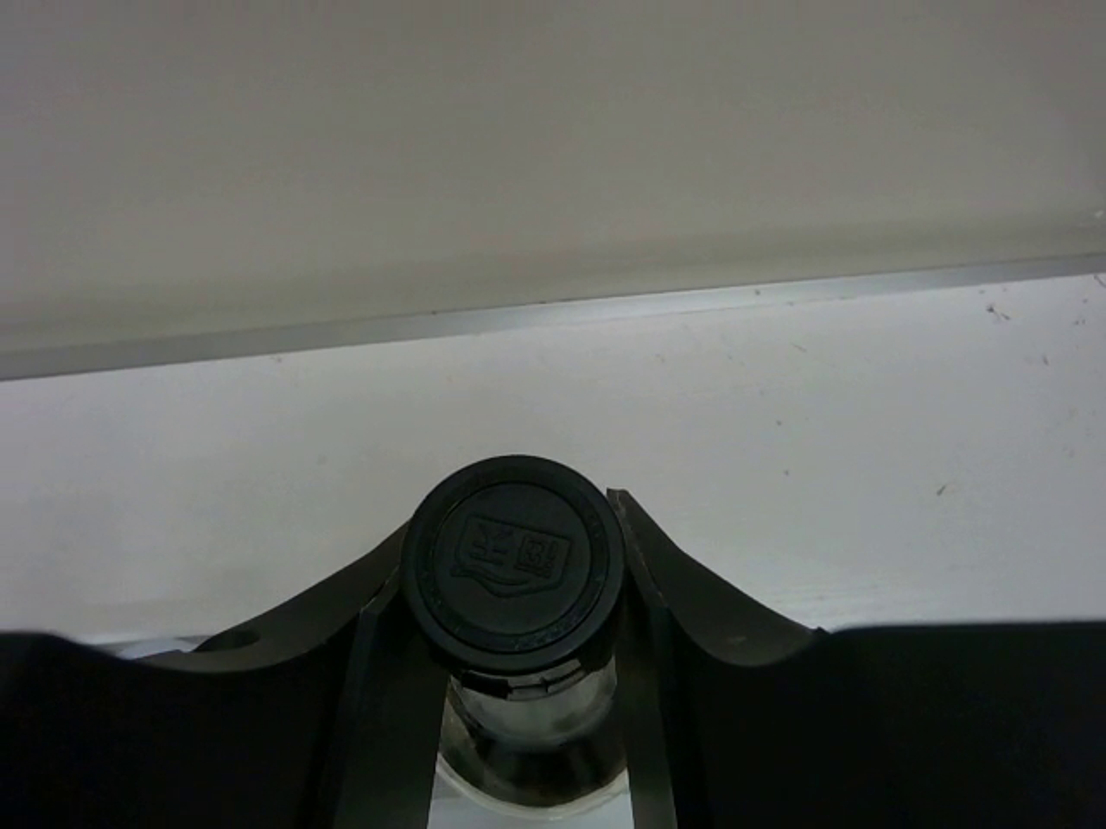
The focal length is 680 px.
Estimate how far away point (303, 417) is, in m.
0.427
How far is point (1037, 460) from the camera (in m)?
0.391
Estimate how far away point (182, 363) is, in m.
0.452
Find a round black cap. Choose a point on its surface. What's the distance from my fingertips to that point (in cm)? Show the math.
Where the fingertips would meet: at (533, 508), depth ≈ 14.9 cm
Round black cap: at (512, 544), depth ≈ 9.8 cm
Forward = object depth - fingertip depth = 9.8 - 14.9 = -5.1 cm
Right of the fingertips ≈ -0.1 cm
Down from the fingertips ≈ -0.1 cm
Distance = √(forward² + right² + down²) = √((-5.1)² + (-0.1)² + (-0.1)²) = 5.1 cm
